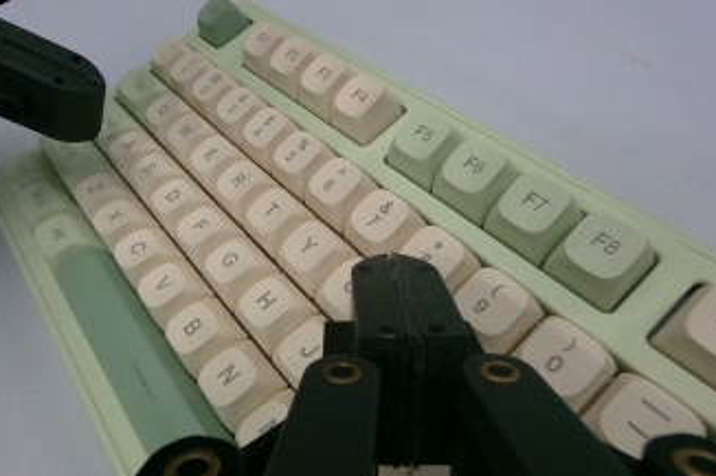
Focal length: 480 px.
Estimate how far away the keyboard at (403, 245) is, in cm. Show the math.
Actual size ≈ 22.2 cm
Endpoints: (8, 237), (715, 253)
Size in pixels = sqrt((715 - 8)^2 + (253 - 237)^2) = 707 px
Depth = focal length * actual size / size in pixels = 480 * 22.2 / 707 = 15.1 cm
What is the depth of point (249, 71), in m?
0.19
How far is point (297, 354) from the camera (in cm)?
11.7
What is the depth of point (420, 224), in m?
0.13
